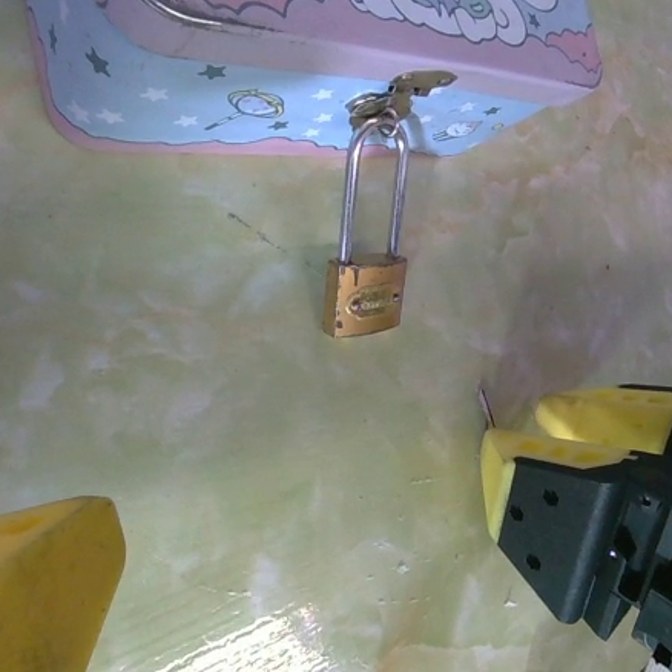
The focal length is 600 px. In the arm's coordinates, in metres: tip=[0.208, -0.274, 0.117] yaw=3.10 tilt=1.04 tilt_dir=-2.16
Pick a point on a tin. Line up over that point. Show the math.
Tin: pixel (306, 28)
Spot straight below the gripper: (180, 491)
Error right in the image ≈ -0.013 m (measured in the arm's xy plane; from this camera angle, the point appears right of the landing spot)
Error up in the image ≈ 0.100 m
Image right, in the arm's axes = (cos(yaw), sin(yaw)) = (cos(3.10), sin(3.10)) = (-0.999, 0.042)
Image up, in the arm's axes = (-sin(yaw), cos(yaw)) = (-0.042, -0.999)
Move = error right * image right + error up * image up = -0.013 * (-0.999, 0.042) + 0.100 * (-0.042, -0.999) = (0.009, -0.100) m
New position = tip + move = (0.208, -0.274) + (0.009, -0.100) = (0.217, -0.374) m
Length of the move = sqrt(0.009^2 + (-0.100)^2) = 0.100 m
Lined up to begin with (within 0.02 m)? 0.100 >= 0.02, so no
